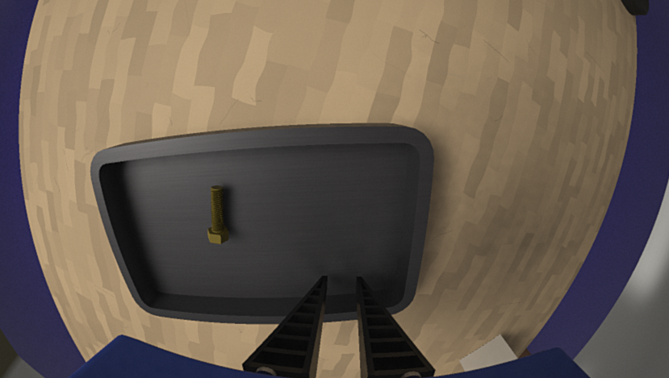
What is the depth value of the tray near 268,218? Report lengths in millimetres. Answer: 120
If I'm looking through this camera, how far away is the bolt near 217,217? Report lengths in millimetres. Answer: 109
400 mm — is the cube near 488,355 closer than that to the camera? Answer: yep
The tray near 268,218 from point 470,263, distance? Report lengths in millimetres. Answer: 126
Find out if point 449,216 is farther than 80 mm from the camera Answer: yep
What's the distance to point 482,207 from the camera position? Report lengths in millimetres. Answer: 134
